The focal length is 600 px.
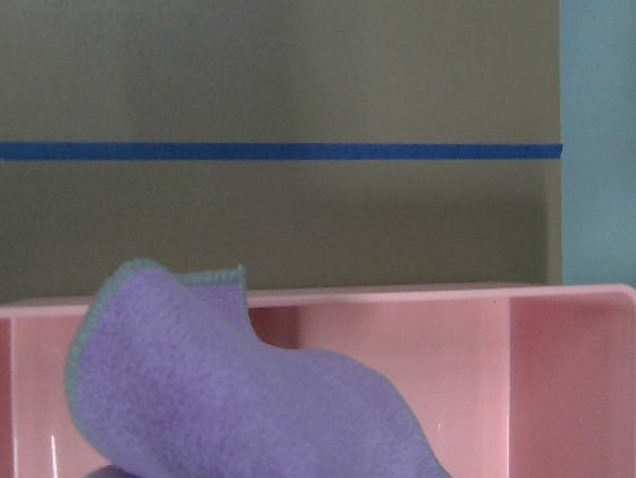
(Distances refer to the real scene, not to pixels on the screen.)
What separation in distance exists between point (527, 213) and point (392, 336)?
115mm

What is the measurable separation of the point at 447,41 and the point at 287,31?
3.81 inches

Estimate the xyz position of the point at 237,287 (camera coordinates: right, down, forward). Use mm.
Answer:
(-23, 14, 170)

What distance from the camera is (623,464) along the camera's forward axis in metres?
0.294

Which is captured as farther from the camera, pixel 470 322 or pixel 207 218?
pixel 470 322

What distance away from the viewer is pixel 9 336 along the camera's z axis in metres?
0.302

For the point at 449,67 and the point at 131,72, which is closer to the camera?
the point at 131,72

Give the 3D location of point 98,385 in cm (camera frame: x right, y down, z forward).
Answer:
(-4.1, 2.7, 11.0)

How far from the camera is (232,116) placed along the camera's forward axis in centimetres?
32.7

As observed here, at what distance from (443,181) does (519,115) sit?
65 mm

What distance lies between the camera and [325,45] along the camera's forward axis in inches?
13.28

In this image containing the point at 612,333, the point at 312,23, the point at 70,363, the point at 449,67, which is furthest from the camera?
the point at 449,67

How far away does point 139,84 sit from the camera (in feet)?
1.028

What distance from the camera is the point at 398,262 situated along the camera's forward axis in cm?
35.5

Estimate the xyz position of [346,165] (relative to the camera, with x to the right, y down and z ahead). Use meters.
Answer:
(0.017, -0.042, 0.344)

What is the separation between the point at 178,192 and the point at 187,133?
0.107 ft

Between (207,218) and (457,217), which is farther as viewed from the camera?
(457,217)

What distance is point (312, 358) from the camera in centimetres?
14.0

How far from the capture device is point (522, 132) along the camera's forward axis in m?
0.371

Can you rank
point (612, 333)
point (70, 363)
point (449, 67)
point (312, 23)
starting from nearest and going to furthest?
point (70, 363), point (612, 333), point (312, 23), point (449, 67)

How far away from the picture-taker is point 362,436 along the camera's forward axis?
135 millimetres

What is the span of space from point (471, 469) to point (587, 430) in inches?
3.32

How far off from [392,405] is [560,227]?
0.269 meters
